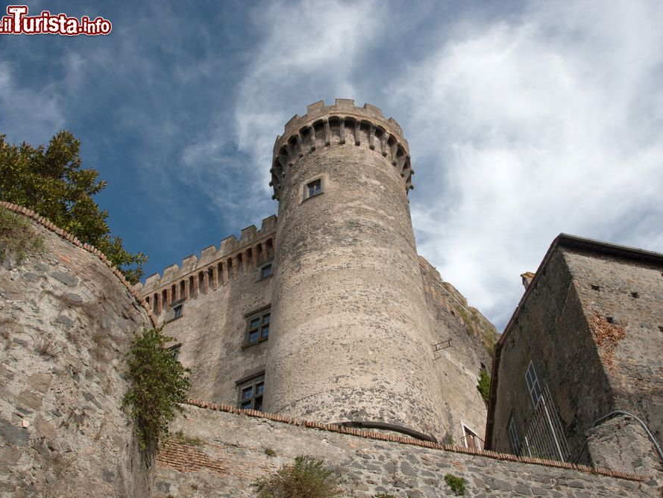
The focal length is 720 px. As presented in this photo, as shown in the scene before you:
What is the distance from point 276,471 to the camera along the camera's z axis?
10804mm

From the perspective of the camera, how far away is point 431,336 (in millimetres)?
19908

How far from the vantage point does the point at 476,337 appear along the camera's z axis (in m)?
29.2

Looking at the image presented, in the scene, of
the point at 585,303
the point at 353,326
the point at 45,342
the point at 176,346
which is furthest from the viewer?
the point at 176,346

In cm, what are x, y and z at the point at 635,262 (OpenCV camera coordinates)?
(683, 30, 1610)

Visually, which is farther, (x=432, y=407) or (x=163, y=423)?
(x=432, y=407)

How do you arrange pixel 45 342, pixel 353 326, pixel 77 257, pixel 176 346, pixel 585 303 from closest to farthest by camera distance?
pixel 45 342
pixel 77 257
pixel 585 303
pixel 353 326
pixel 176 346

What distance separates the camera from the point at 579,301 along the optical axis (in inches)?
580

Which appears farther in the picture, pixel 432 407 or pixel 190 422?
pixel 432 407

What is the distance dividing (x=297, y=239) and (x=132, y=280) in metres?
6.04

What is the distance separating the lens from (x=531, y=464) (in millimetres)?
12056

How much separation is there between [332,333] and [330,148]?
8549mm

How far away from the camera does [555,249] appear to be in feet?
53.1

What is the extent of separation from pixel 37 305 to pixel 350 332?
375 inches

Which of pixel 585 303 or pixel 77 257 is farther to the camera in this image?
pixel 585 303

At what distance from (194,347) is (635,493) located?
17.0 m

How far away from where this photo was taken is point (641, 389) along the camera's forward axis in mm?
13050

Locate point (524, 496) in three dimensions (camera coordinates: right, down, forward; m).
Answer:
(3.10, 3.97, 11.50)

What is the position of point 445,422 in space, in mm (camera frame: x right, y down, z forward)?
(2962, 4491, 18580)

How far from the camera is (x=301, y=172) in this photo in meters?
23.9

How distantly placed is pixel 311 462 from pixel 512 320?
908cm

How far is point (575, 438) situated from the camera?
13745mm

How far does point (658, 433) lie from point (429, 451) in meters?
4.12
